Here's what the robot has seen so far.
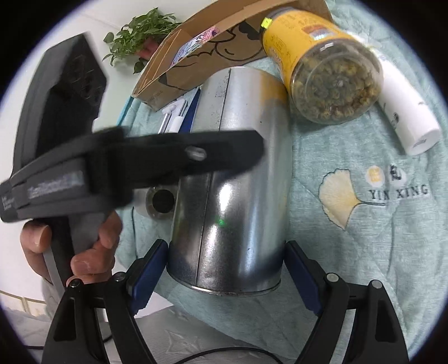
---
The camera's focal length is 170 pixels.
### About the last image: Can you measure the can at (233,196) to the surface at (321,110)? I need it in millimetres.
Straight line: 100 millimetres.

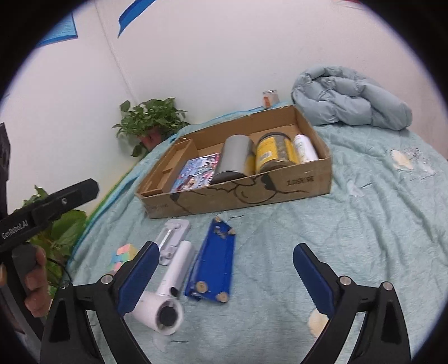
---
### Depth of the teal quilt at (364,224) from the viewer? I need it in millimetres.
The camera is 197 millimetres from the teal quilt at (364,224).

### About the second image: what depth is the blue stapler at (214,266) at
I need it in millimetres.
I'd say 224 millimetres.

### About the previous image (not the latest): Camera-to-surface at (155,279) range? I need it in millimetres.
It's roughly 84 millimetres from the lens.

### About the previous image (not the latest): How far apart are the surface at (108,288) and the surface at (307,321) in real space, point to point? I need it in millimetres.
Estimated: 146 millimetres.

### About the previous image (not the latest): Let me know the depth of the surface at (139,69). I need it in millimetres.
The camera is 796 millimetres from the surface at (139,69).

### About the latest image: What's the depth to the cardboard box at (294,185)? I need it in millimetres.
That's 271 millimetres.

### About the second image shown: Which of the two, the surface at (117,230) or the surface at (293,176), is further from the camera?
The surface at (117,230).

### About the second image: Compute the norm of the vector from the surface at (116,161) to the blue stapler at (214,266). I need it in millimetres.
Around 971 millimetres.

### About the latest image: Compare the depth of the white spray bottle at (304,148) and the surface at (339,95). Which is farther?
The more distant is the surface at (339,95).

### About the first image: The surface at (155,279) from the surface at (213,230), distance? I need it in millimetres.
~46 millimetres

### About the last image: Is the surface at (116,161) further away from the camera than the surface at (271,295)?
yes

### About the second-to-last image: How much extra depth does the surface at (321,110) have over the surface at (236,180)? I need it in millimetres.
20 millimetres.

